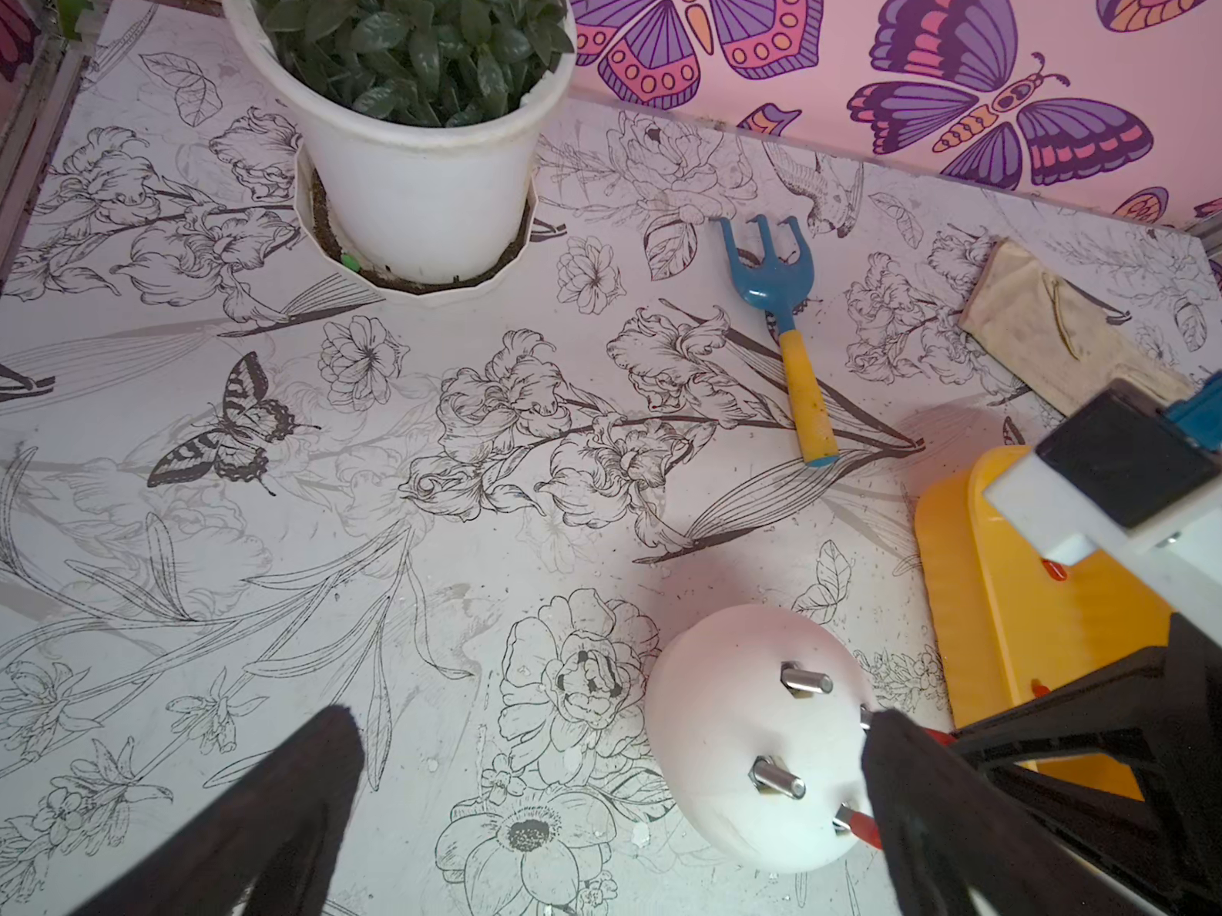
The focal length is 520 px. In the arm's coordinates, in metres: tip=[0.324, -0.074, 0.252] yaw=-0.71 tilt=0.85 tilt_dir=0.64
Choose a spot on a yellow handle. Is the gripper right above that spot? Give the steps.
Yellow handle: pixel (811, 420)
Where the gripper would land: (518, 675)
Offset right in the image ≈ 0.207 m
Offset up in the image ≈ 0.165 m
Image right, in the arm's axes = (cos(yaw), sin(yaw)) = (cos(-0.71), sin(-0.71)) = (0.758, -0.652)
Image up, in the arm's axes = (-sin(yaw), cos(yaw)) = (0.652, 0.758)
Move = offset right × image right + offset up × image up = 0.207 × (0.758, -0.652) + 0.165 × (0.652, 0.758) = (0.264, -0.010) m
Target = tip + move = (0.324, -0.074) + (0.264, -0.010) = (0.588, -0.084) m
Length of the move = √(0.264² + (-0.010)²) = 0.264 m
Lined up (within 0.02 m)? 0.264 ≥ 0.02, so no
